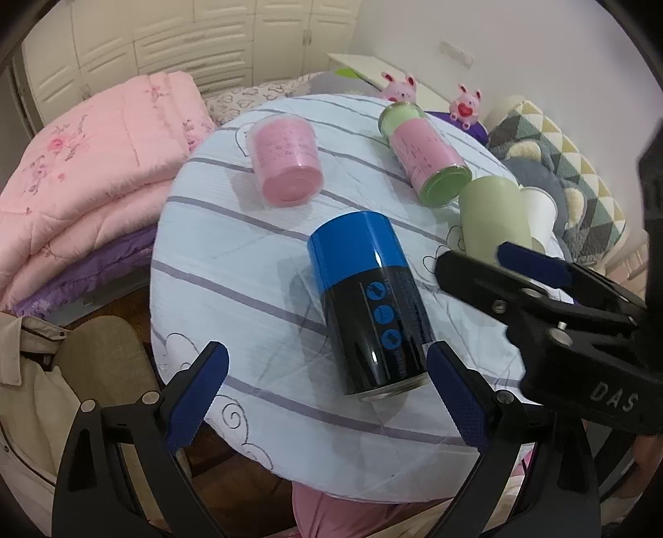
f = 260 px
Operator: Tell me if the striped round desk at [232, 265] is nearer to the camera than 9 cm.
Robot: No.
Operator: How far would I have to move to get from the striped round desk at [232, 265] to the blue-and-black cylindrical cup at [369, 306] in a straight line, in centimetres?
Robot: 11.6 cm.
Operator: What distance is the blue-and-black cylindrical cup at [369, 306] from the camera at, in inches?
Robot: 5.2 in.
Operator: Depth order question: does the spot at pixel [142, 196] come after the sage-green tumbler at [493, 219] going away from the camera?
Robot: Yes.
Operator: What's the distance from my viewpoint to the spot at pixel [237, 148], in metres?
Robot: 0.257 m.
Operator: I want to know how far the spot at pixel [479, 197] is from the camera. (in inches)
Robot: 8.3 in.
